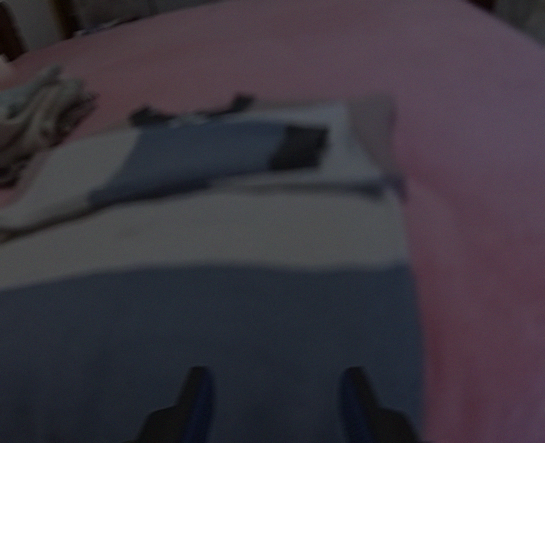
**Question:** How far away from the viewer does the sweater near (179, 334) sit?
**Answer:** 0.239 meters.

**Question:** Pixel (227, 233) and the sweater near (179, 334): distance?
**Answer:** 0.094 meters.

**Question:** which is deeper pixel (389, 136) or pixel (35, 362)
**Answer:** Pixel (389, 136).

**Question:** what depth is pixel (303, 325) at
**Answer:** 0.232 meters.

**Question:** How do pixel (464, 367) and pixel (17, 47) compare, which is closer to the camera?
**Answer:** Pixel (464, 367).

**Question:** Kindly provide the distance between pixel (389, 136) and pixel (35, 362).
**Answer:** 0.372 meters.

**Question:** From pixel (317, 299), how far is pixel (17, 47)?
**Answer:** 2.260 meters.

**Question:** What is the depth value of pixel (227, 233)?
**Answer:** 0.305 meters.

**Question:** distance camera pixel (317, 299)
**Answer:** 0.245 meters.

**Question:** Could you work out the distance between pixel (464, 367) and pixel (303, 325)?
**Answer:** 0.101 meters.

